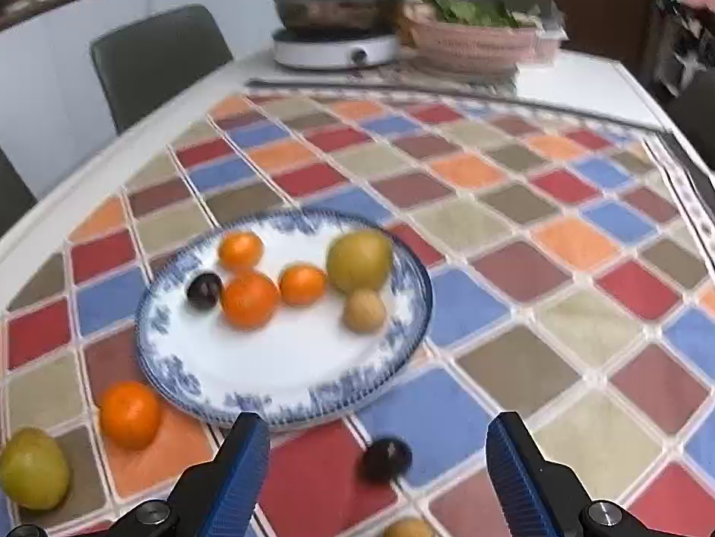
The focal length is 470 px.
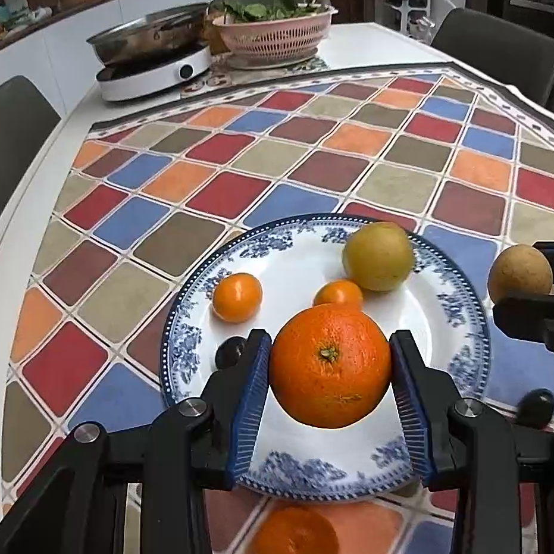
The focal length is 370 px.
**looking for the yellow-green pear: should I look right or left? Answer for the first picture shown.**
left

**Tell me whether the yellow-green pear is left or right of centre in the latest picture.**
right

